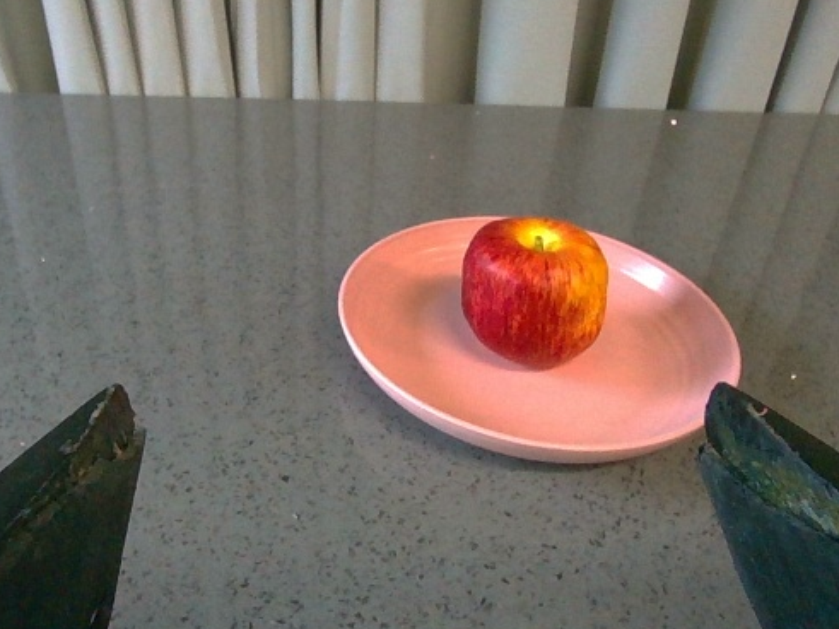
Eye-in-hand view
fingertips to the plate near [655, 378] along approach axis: 0.17 m
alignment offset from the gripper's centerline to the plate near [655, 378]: Right 0.14 m, down 0.15 m
